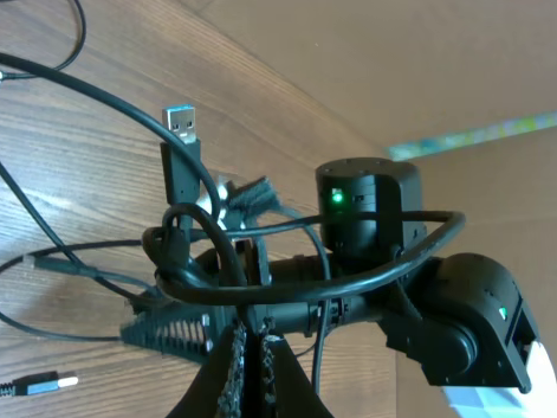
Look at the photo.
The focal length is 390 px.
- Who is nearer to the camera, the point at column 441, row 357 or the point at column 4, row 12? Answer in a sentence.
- The point at column 441, row 357 and the point at column 4, row 12 differ in depth, and the closer of them is the point at column 441, row 357.
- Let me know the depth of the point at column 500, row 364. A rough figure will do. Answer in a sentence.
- The distance between the camera and the point at column 500, row 364 comes out to 23 centimeters.
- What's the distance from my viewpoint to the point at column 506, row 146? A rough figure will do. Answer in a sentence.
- The point at column 506, row 146 is at a depth of 99 centimeters.
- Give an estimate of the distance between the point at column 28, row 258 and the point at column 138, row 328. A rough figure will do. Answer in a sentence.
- The point at column 28, row 258 and the point at column 138, row 328 sit about 24 centimeters from each other.
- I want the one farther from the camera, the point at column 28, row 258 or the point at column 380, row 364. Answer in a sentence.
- Of the point at column 28, row 258 and the point at column 380, row 364, the more distant from the viewpoint is the point at column 380, row 364.
